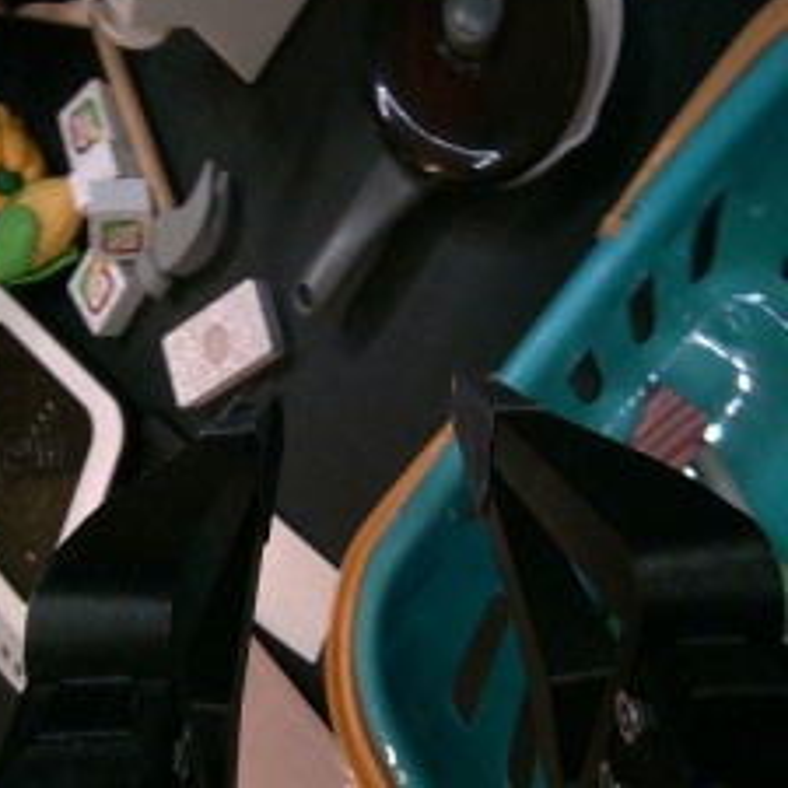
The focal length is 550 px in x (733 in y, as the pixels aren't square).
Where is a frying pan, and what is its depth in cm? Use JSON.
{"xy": [474, 33], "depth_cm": 24.9}
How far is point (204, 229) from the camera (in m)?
0.34
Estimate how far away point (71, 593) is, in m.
0.07
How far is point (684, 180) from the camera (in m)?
0.15
